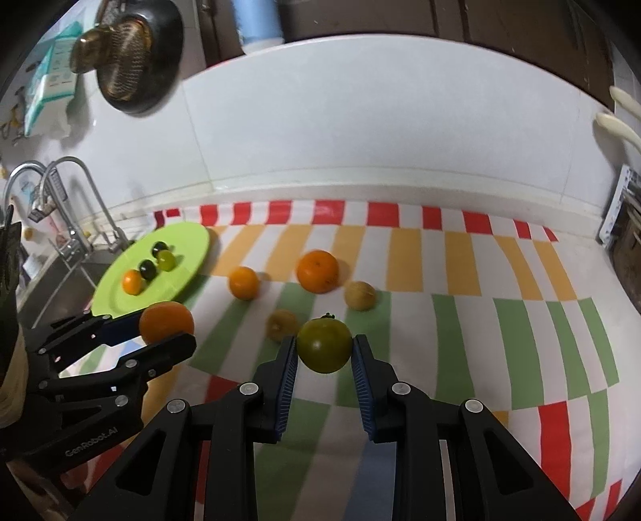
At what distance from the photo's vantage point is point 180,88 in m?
0.245

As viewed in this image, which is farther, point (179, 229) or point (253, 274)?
point (179, 229)

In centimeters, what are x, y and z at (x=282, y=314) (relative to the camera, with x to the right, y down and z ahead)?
(-3.4, 3.1, 19.7)

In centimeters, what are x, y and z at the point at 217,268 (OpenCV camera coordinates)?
(-13.4, -0.9, 28.9)

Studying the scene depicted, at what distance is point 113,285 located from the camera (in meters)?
0.282

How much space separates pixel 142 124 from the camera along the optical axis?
0.288 m

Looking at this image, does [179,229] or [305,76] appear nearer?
[305,76]

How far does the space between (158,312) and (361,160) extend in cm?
29.3

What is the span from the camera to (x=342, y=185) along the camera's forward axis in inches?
12.64

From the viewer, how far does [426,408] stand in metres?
0.066

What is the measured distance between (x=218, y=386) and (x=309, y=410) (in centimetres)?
8.0

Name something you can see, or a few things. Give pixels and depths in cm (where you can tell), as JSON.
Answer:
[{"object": "faucet", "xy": [70, 222]}, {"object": "dark strainer", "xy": [124, 60]}, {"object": "orange", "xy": [166, 322], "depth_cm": 13.3}, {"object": "green tomato", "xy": [323, 346], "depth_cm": 11.1}]

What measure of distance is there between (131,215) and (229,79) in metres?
0.401

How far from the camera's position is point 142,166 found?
1.160ft

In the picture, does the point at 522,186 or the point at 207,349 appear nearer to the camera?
the point at 207,349

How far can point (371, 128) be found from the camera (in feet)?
0.883

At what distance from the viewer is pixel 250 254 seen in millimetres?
300

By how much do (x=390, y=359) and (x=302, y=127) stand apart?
0.293 m
